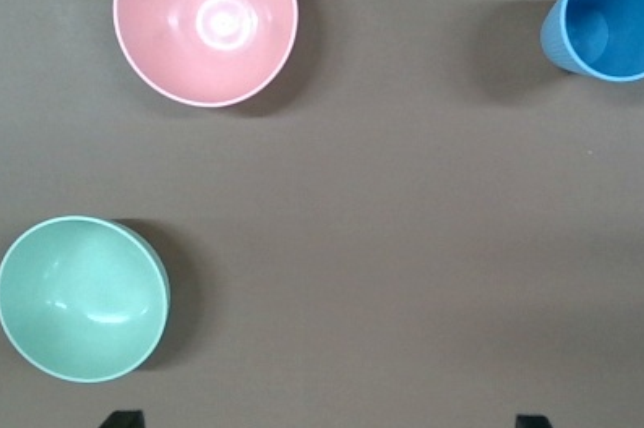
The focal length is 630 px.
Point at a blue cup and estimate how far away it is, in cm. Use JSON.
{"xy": [617, 26], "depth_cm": 48.8}
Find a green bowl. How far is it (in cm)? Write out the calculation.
Pixel: (83, 294)
Endpoints: (66, 378), (98, 219)
Size in the image = √((98 - 66)² + (378 - 219)²) = 162 px
True size ≈ 13.0 cm
Depth = focal length × true size / size in the image = 630 × 13.0 / 162 = 50.6 cm
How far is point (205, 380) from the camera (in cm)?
55.2
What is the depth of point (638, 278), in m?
0.53
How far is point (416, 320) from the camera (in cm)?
54.1
